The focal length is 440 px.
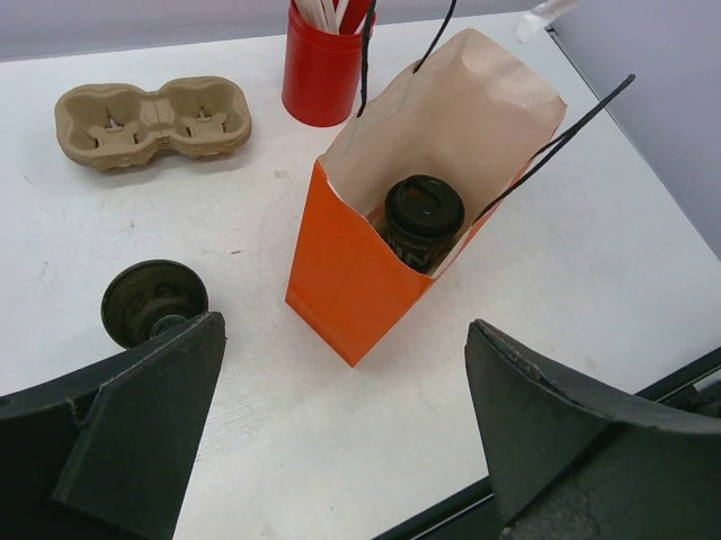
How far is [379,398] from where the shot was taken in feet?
1.628

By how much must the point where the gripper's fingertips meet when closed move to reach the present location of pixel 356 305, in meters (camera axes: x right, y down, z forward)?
(0.004, 0.009, 0.227)

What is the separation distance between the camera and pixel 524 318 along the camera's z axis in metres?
0.580

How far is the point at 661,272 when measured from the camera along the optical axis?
666 millimetres

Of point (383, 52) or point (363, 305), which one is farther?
point (383, 52)

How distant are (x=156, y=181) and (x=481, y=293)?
1.436 feet

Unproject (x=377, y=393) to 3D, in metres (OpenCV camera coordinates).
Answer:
(0.022, 0.133, 0.499)

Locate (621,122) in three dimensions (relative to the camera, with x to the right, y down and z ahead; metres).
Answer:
(0.488, -0.284, 0.813)

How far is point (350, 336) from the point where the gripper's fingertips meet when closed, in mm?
293

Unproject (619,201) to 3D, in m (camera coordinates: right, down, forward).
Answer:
(0.421, -0.118, 0.709)

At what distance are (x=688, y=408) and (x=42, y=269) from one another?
792mm

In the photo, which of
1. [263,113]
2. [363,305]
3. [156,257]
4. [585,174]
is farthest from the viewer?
[585,174]

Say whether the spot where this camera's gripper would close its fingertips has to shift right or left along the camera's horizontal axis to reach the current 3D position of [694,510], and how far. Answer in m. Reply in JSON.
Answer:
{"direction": "right", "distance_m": 0.045}

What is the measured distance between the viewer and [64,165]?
1.739ft

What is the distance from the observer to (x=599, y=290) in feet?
2.053

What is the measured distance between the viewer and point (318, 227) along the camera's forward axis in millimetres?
332

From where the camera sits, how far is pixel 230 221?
547 millimetres

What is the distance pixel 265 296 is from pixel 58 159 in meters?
0.306

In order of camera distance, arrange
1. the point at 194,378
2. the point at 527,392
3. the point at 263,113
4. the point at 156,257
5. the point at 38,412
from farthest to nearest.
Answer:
1. the point at 263,113
2. the point at 156,257
3. the point at 194,378
4. the point at 527,392
5. the point at 38,412

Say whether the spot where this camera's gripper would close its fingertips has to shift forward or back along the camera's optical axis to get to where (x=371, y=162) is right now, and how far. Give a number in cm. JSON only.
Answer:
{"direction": "forward", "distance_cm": 27.0}

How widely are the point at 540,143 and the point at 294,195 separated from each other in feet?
1.025

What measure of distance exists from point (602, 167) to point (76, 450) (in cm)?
82.9

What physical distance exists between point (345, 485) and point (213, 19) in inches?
26.69

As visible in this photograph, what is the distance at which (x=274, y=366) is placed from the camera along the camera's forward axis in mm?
487

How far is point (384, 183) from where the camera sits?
0.498m

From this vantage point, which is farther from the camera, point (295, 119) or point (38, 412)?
point (295, 119)

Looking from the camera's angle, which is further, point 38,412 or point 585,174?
point 585,174
